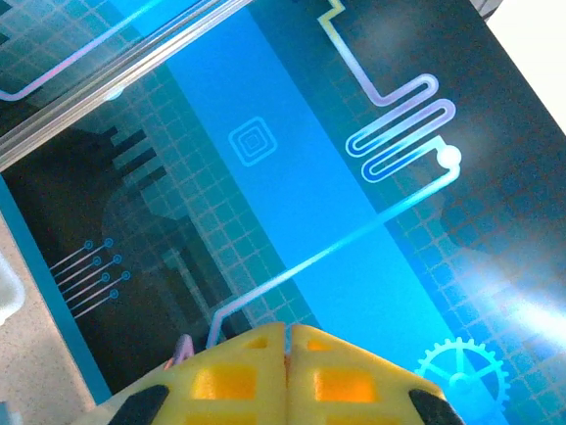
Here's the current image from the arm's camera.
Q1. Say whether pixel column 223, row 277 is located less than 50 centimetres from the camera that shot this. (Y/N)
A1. N

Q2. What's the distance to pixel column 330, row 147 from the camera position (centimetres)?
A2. 68.9 centimetres

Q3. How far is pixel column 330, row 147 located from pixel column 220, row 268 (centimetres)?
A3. 30.1 centimetres

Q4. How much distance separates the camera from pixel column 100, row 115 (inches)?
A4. 29.8 inches

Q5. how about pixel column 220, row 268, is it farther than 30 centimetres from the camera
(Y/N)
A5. Y

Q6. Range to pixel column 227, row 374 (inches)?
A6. 2.8 inches

